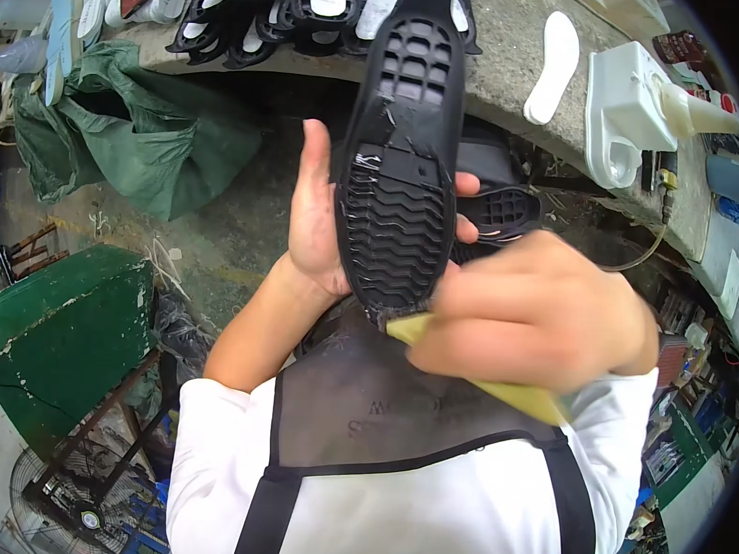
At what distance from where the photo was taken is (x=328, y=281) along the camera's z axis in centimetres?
22.6

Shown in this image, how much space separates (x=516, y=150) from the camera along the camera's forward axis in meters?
0.87

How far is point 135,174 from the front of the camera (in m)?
0.45

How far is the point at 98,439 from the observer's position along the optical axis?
2.921ft

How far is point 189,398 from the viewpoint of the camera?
9.83 inches

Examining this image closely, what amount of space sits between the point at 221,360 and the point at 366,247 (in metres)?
0.21

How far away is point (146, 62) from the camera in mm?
243

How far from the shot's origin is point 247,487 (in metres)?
0.15

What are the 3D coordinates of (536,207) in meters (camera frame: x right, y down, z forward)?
(0.235, -0.095, 0.348)

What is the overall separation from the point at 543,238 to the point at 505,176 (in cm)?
29.2

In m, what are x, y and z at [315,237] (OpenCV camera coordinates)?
(-0.036, -0.027, 0.195)

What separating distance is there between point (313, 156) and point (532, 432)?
0.871ft

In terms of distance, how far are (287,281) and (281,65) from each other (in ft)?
0.90

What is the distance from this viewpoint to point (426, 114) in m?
0.17

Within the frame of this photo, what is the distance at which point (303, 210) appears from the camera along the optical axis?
18.8 cm

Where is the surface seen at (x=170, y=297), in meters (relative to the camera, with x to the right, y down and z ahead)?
(-0.915, 0.092, 1.114)

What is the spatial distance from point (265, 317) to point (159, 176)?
0.47 m
